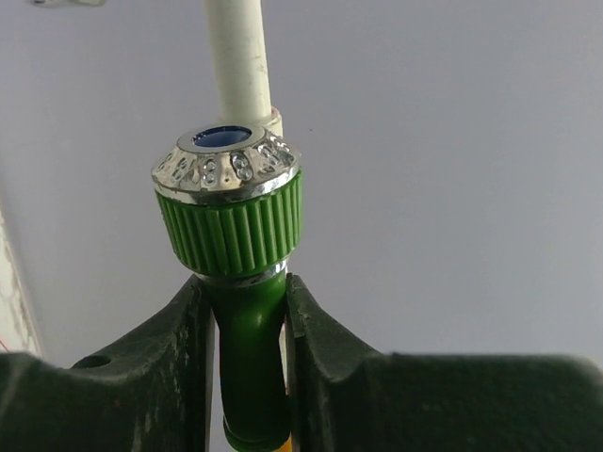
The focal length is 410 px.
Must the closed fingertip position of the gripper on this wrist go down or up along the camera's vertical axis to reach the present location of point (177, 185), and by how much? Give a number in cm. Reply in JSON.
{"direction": "up", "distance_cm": 2.9}

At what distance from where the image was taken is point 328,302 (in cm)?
69.0

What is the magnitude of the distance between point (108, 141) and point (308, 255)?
0.36 meters

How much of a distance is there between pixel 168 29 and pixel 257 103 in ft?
1.62

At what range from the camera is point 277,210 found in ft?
0.33

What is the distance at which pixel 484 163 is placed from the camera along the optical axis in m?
0.67

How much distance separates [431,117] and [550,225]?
27.5 cm

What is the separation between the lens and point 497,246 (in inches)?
27.68

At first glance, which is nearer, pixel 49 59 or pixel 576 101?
pixel 49 59

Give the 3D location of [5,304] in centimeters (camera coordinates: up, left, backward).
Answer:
(-11.6, 43.5, -55.9)

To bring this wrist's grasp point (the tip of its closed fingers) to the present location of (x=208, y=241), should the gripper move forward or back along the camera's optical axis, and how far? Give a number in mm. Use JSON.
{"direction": "back", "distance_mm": 48}

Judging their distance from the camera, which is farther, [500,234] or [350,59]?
[500,234]

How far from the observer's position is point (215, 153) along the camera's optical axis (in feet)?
0.33

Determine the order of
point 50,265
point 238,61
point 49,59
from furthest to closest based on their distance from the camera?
point 50,265
point 49,59
point 238,61

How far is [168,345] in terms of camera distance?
8.0cm

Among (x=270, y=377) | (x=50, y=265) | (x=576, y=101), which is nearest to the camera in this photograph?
(x=270, y=377)

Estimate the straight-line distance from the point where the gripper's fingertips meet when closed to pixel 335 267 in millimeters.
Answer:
539

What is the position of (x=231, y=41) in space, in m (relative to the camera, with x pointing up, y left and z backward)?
(0.077, 0.029, -0.169)

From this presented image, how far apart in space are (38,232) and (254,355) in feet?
2.07

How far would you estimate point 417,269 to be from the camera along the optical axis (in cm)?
69.6

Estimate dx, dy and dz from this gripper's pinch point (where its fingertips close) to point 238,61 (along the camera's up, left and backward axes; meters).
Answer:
(0.090, 0.008, -0.025)

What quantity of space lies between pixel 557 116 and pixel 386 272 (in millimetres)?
358

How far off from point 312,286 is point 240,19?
0.55 m

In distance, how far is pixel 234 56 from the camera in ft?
0.56

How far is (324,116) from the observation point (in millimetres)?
630

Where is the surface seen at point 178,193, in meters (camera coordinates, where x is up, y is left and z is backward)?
(0.008, 0.029, -0.095)

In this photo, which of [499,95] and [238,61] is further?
[499,95]
